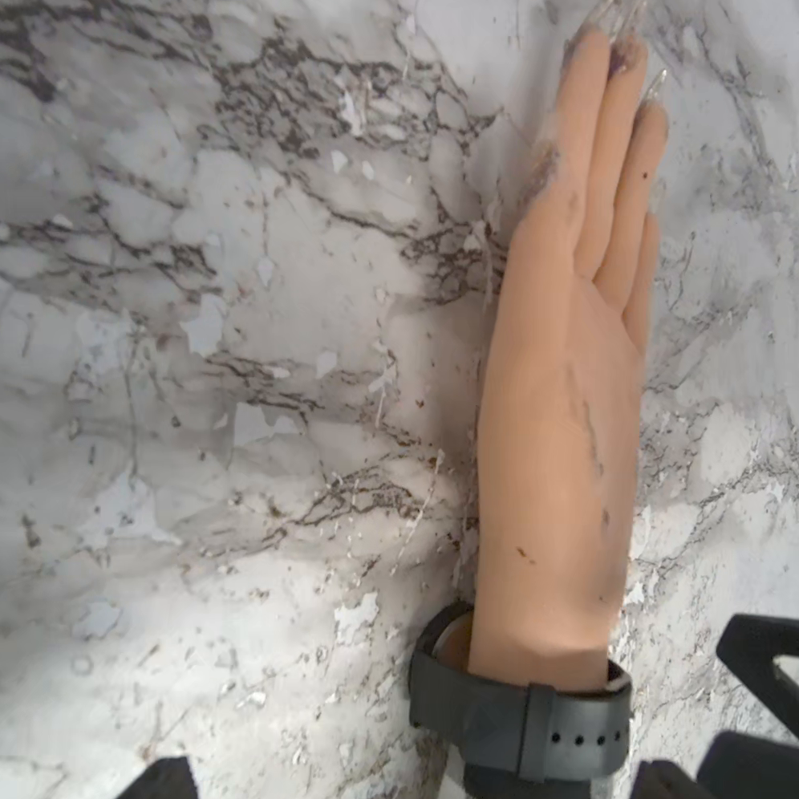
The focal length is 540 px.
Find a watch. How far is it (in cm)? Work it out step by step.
Pixel: (533, 732)
Edge pixels: (411, 661), (628, 748)
Span in pixels = √((628 - 411)² + (748 - 661)²) = 234 px
Real span ≈ 6.4 cm
Distance from the camera = focal length · real span / span in pixels = 540 · 6.4 / 234 = 14.8 cm
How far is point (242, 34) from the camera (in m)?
0.119
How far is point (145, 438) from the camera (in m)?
0.117
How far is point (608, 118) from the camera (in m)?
0.176
